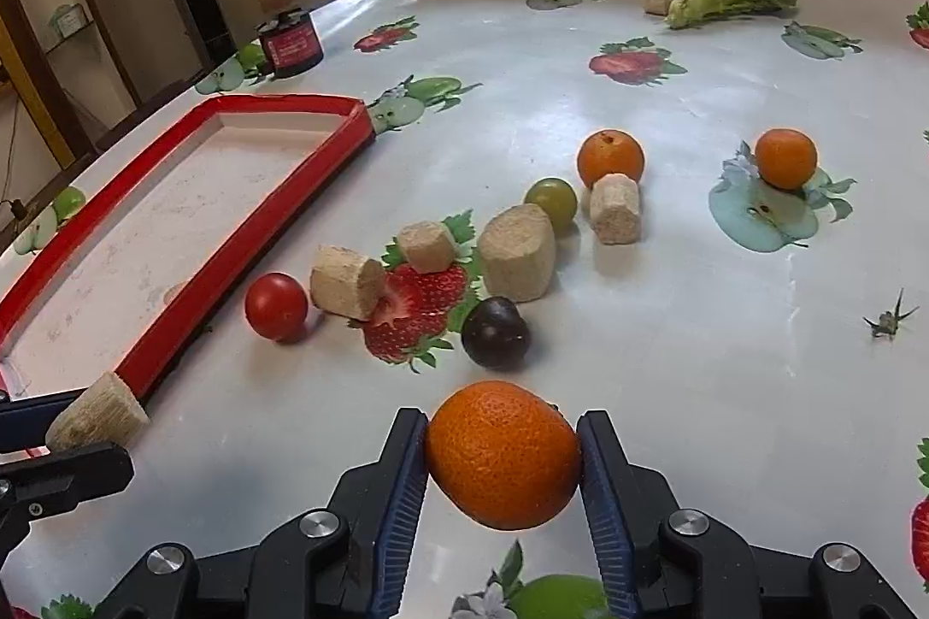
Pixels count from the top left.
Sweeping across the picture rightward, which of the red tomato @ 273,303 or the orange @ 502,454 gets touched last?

The orange

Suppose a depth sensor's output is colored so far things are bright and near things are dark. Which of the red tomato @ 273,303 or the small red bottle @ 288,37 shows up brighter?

The small red bottle

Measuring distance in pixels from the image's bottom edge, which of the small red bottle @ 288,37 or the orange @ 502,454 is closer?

The orange

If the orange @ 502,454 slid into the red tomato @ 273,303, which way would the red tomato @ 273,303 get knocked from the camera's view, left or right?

Left

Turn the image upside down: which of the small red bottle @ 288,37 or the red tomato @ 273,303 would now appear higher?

The red tomato

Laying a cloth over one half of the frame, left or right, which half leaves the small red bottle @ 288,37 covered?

Left

